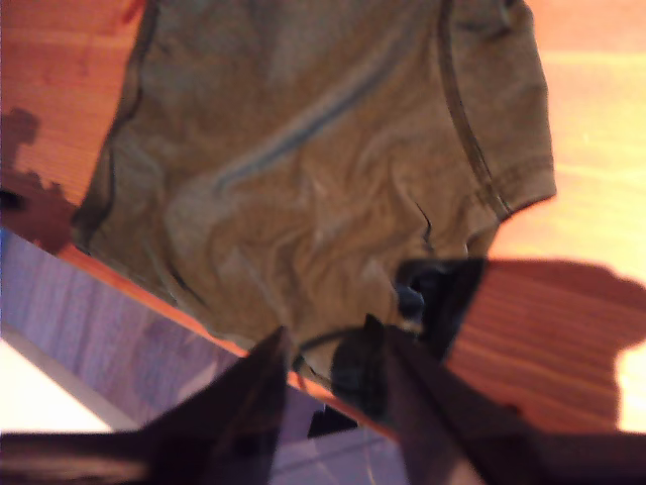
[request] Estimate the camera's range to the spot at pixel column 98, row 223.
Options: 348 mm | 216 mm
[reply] 348 mm
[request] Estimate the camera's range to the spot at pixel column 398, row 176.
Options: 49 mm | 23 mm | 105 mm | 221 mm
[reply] 221 mm
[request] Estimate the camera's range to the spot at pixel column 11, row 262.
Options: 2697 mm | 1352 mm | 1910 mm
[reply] 1910 mm
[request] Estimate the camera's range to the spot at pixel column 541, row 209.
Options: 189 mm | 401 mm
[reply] 189 mm
